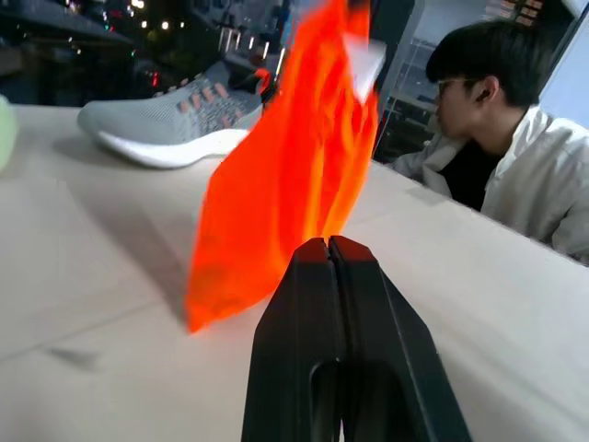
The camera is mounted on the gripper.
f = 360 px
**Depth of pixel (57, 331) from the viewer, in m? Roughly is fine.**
0.19 metres

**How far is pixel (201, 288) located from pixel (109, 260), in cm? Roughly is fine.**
8 centimetres

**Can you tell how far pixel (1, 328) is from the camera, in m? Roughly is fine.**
0.19 metres

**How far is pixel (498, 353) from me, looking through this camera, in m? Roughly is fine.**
0.31 metres

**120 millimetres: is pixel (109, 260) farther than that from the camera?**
yes

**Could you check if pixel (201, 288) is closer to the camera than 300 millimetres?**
yes

